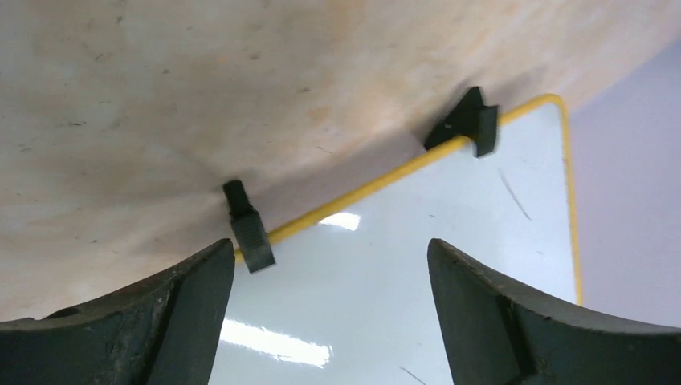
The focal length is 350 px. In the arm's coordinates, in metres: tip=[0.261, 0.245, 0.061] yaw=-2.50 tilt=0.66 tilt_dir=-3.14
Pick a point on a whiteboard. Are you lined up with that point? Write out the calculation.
Whiteboard: at (332, 316)
Where the gripper would land if lowered vertically: (278, 156)
Error right in the image ≈ -0.016 m (measured in the arm's xy plane; from this camera angle, the point appears right of the landing spot)
Error up in the image ≈ -0.064 m
Image right, in the arm's axes = (cos(yaw), sin(yaw)) = (cos(-2.50), sin(-2.50)) = (-0.801, -0.598)
Image up, in the arm's axes = (-sin(yaw), cos(yaw)) = (0.598, -0.801)
Move = error right × image right + error up × image up = -0.016 × (-0.801, -0.598) + (-0.064) × (0.598, -0.801) = (-0.025, 0.061) m
Goal = tip + move = (0.261, 0.245) + (-0.025, 0.061) = (0.236, 0.306) m
Distance to move = √((-0.025)² + 0.061²) = 0.066 m
Lined up (within 0.02 m)? 0.066 ≥ 0.02, so no
